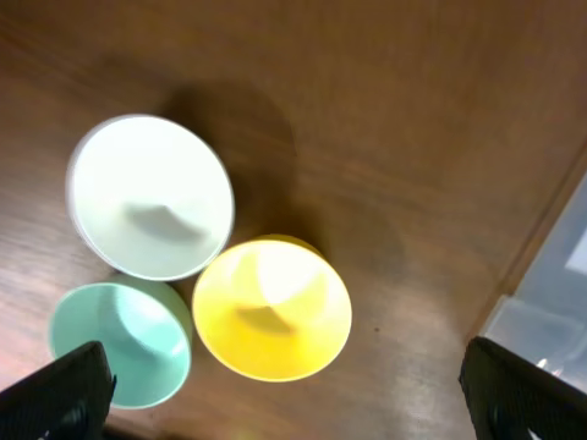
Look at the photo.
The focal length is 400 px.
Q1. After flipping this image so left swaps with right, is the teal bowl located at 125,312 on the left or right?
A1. right

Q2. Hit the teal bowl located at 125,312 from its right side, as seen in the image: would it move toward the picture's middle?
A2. no

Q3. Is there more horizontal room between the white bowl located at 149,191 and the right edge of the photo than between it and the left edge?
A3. yes

